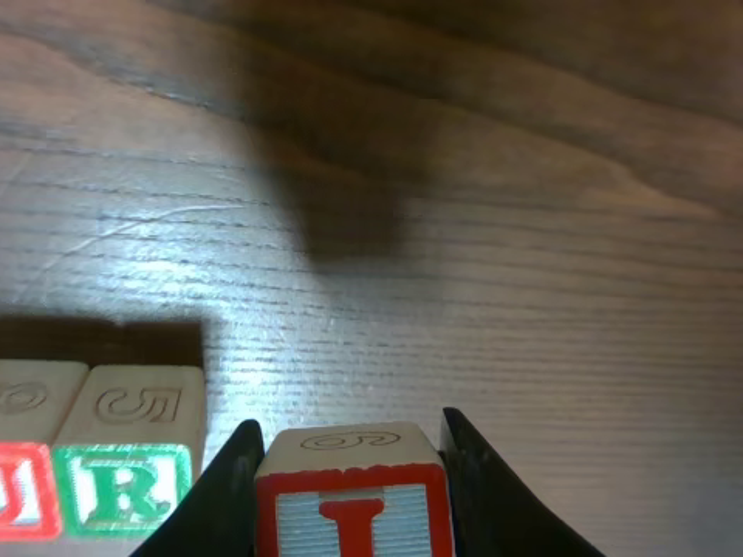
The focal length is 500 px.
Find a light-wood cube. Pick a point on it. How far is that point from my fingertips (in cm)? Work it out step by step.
Where the fingertips would meet: at (337, 460), depth ≈ 9.5 cm
Light-wood cube: at (352, 478), depth ≈ 7.3 cm
Ahead = object depth - fingertip depth = 7.3 - 9.5 = -2.2 cm
Right of the fingertips ≈ 0.2 cm
Down from the fingertips ≈ -0.5 cm
Distance = √(ahead² + right² + down²) = √((-2.2)² + 0.2² + (-0.5)²) = 2.3 cm
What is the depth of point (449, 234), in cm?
13.2
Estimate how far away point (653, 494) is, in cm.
18.9
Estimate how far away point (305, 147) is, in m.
0.118
